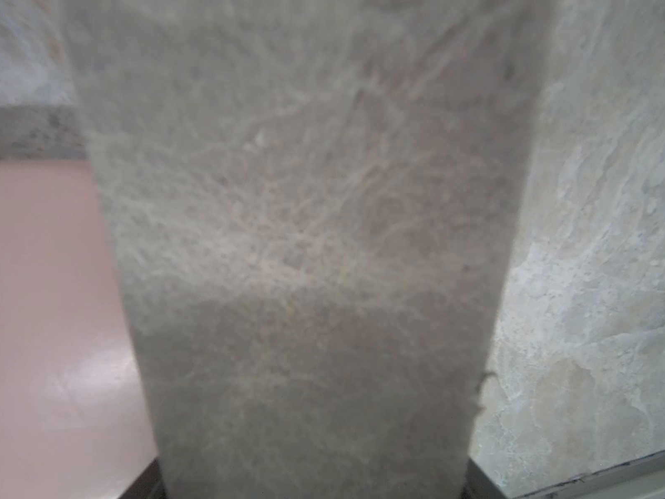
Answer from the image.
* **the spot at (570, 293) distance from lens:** 15 cm
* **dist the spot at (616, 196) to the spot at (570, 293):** 5 cm
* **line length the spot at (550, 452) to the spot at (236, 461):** 21 cm
